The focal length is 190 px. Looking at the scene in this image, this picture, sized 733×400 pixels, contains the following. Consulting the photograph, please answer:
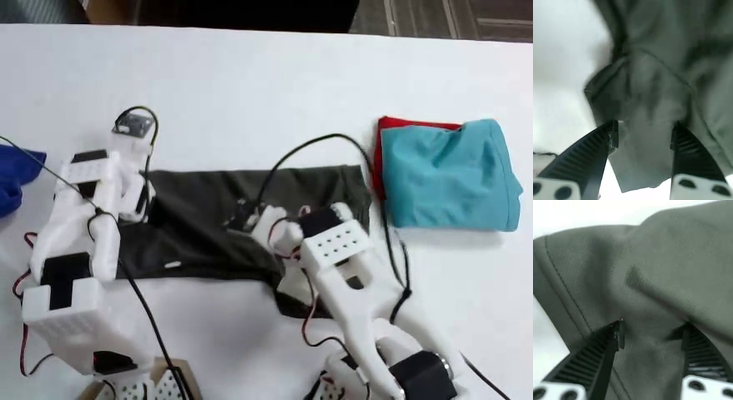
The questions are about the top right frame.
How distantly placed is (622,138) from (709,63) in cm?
8.8

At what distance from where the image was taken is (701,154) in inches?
3.82

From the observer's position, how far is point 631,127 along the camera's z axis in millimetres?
152

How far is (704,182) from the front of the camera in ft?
0.253

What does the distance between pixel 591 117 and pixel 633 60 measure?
0.199 ft

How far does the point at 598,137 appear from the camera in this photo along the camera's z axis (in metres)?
0.112

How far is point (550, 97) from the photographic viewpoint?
0.147 m

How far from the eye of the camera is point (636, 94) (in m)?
0.139

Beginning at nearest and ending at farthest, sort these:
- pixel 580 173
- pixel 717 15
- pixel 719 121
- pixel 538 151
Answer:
pixel 580 173 → pixel 717 15 → pixel 719 121 → pixel 538 151

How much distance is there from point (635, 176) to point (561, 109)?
9.4 centimetres

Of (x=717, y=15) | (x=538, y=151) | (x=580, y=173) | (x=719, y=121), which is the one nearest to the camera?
(x=580, y=173)

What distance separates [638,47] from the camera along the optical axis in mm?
126

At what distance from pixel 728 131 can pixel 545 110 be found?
145 millimetres

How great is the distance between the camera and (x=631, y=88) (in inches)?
5.37

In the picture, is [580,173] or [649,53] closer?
[580,173]

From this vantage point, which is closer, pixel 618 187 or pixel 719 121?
pixel 719 121

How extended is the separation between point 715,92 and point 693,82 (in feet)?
0.053

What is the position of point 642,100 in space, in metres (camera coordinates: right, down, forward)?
(0.007, 0.000, 0.141)

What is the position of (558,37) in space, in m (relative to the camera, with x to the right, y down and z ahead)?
(-0.050, -0.042, 0.125)

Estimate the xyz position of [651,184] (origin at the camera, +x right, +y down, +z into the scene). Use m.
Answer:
(0.018, 0.083, 0.185)

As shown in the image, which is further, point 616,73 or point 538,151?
point 538,151

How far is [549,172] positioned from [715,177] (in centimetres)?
7.2

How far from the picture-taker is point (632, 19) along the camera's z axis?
117 millimetres
